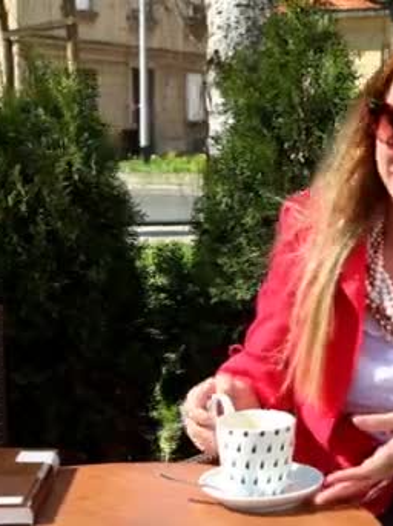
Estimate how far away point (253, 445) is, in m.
1.623
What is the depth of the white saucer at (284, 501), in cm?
165.8
